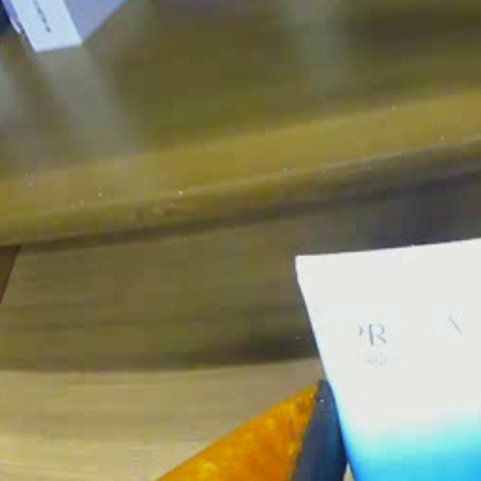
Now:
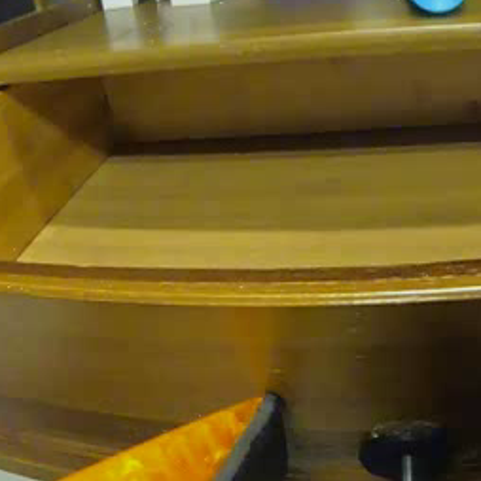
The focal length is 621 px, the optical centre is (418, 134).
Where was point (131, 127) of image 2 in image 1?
hidden
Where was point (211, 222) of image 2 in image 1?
[172, 365]
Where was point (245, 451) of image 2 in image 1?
on the gripper
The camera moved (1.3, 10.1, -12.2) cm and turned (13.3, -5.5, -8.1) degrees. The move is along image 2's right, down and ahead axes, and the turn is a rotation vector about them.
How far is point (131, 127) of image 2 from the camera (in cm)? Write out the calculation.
In image 1: hidden, so can't triangulate
Depth by eye ≈ 45.7 cm
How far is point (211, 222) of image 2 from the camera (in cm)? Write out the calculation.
In image 1: (172, 365)
Lens distortion: too large to triangulate
Depth by eye ≈ 35.0 cm
